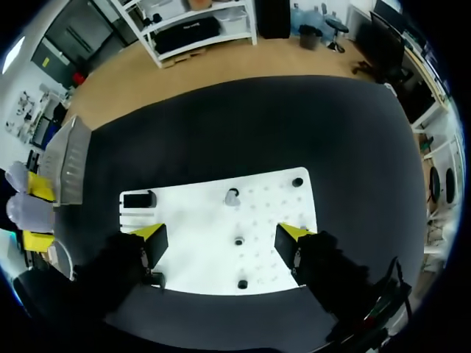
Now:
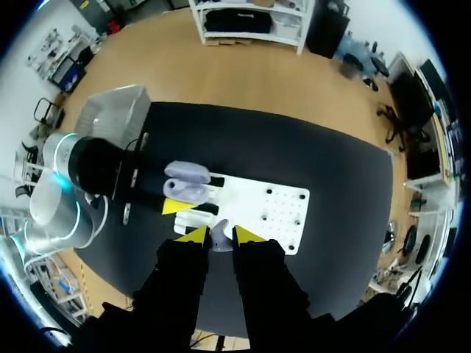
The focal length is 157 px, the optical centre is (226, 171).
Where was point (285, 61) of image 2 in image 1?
[244, 55]
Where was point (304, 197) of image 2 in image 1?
[301, 181]
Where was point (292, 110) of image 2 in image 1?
hidden
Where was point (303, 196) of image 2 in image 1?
[299, 181]
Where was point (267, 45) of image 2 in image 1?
[222, 47]
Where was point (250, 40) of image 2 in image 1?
[203, 48]
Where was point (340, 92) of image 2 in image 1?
[309, 65]
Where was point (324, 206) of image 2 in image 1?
[341, 184]
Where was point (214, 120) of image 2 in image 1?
[145, 122]
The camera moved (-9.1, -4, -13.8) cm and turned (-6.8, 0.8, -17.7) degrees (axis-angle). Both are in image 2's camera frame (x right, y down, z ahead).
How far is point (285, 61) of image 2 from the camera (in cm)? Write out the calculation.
Same point in image 1: (244, 55)
Lens distortion: too large to triangulate
Estimated depth ≈ 126.7 cm
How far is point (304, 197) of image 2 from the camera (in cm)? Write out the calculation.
Same point in image 1: (301, 181)
Lens distortion: too large to triangulate
Estimated depth ≈ 32.3 cm
